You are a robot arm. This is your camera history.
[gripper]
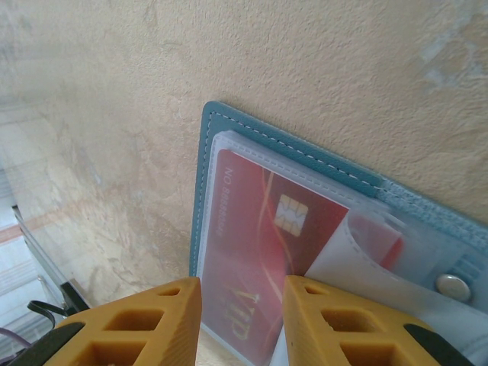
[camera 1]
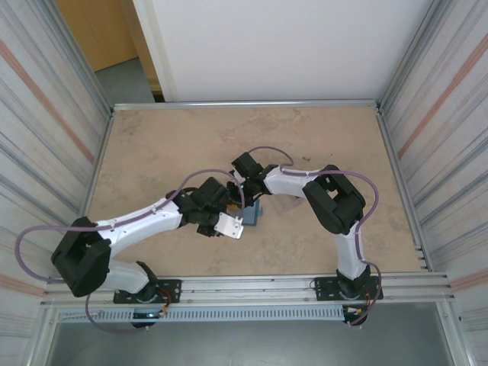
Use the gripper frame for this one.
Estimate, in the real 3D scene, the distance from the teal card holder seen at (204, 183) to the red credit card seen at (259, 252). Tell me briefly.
It comes to 3 cm.
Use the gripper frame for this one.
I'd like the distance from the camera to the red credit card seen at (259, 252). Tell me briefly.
Close to 10 cm.
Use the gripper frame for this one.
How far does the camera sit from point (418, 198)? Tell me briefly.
7 cm from the camera.
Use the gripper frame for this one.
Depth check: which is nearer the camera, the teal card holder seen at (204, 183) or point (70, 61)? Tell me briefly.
Should be the teal card holder seen at (204, 183).
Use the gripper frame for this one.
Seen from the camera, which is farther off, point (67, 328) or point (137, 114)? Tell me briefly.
Point (137, 114), I'd say.
